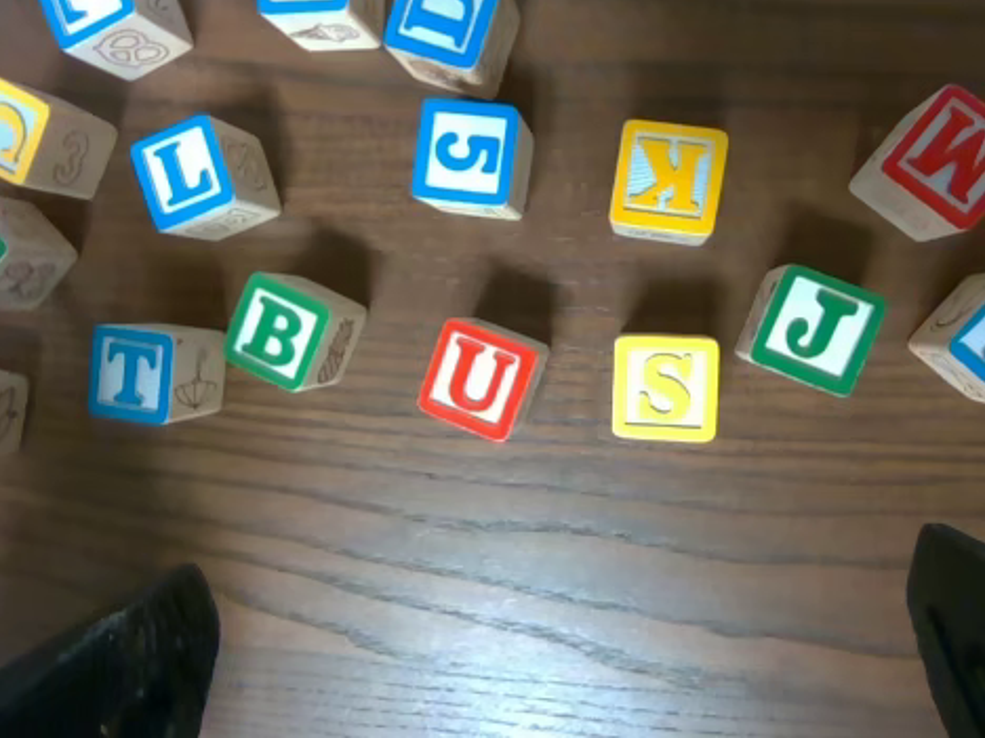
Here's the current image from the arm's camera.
If a pointer landed on the yellow-topped end cube at (7, 116) when it was meant for the green-topped cube at (811, 329), which direction would correct it, left or right?
Answer:
right
Should a gripper that must stay clear of the yellow-topped end cube at (7, 116) avoid moving left from the green-topped cube at (811, 329), as seen by the camera?
Answer:
yes
Mirror this picture across its vertical midline: is the yellow cube at (666, 366) now right or left of centre?
Answer:
left
